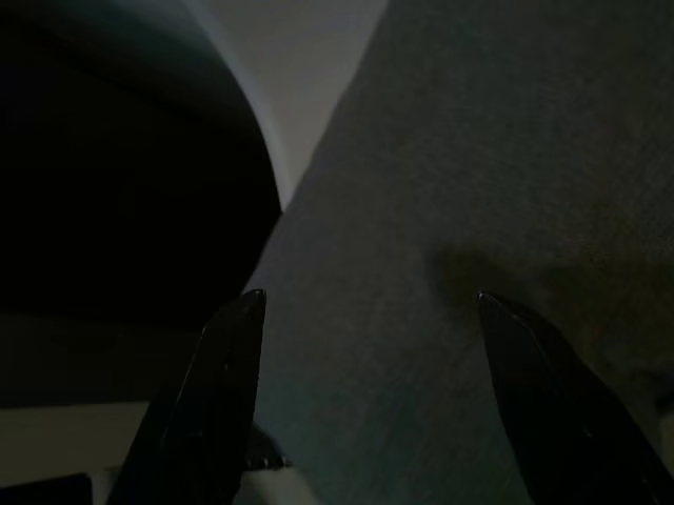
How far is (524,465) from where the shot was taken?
0.09 meters

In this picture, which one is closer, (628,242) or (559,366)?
(559,366)

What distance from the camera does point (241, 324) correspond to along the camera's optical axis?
0.279 feet

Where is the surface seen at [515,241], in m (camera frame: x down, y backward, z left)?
(-0.002, -0.146, -0.060)

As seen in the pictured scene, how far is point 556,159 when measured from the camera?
143mm

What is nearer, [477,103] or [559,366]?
[559,366]

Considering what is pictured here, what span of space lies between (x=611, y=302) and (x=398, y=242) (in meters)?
0.07

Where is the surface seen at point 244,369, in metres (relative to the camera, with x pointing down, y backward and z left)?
(0.028, -0.096, 0.021)

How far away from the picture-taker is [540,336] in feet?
0.28

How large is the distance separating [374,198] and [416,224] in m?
0.02

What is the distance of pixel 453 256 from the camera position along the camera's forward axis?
0.16 metres

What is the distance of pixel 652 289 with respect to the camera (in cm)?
13.2

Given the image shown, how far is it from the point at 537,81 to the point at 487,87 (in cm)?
1.8

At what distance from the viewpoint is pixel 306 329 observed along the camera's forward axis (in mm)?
187

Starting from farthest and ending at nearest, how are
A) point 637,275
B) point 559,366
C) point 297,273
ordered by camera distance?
point 297,273
point 637,275
point 559,366

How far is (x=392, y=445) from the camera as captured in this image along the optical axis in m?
0.16

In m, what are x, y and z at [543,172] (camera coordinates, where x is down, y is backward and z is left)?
(-0.025, -0.145, -0.069)

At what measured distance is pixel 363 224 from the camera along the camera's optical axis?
0.595ft

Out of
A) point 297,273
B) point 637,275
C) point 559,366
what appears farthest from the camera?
point 297,273

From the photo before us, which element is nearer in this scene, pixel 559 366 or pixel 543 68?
pixel 559 366

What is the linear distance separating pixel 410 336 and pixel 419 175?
0.207 ft

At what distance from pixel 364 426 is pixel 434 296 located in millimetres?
56

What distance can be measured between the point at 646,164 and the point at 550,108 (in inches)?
1.35
